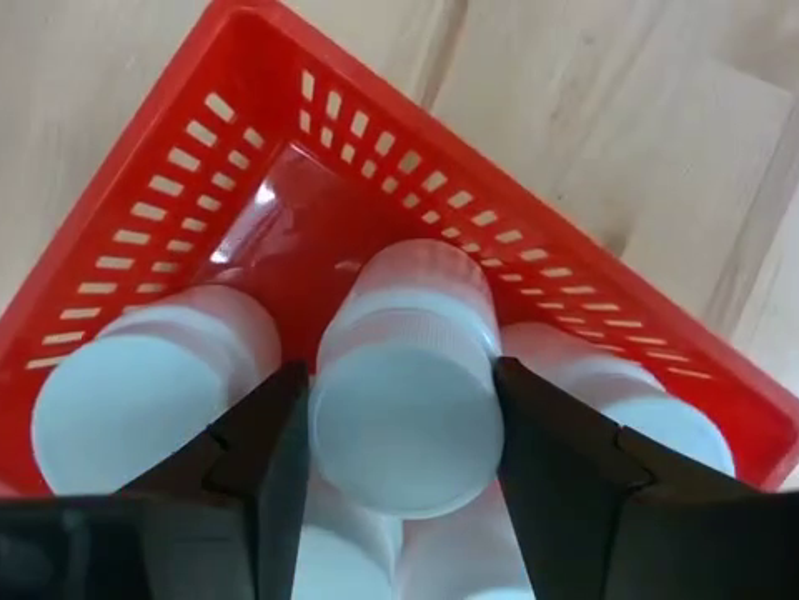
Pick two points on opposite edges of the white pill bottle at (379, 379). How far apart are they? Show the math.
Real size: about 3.0 cm
Endpoints: (312, 379), (491, 379)
Size in pixels = 491 - 312 = 179 px
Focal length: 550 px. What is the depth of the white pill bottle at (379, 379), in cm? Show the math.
Depth = focal length * real size / size in pixels = 550 * 3.0 / 179 = 9.2 cm
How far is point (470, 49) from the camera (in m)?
0.15
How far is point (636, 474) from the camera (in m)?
0.06
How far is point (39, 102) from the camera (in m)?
0.15
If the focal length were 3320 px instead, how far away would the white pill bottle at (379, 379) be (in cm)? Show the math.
Depth = focal length * real size / size in pixels = 3320 * 3.0 / 179 = 55.6 cm
